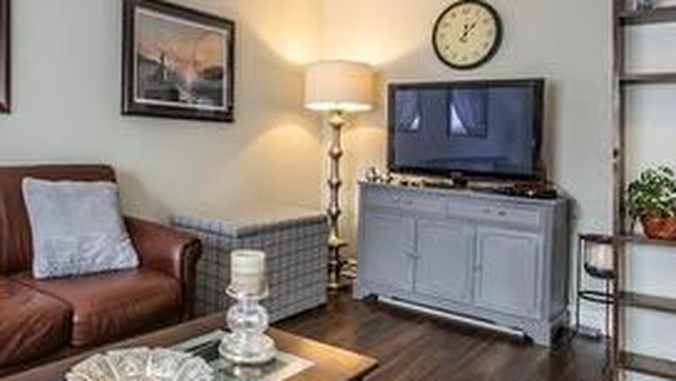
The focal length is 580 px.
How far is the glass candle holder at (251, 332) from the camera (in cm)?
166.4
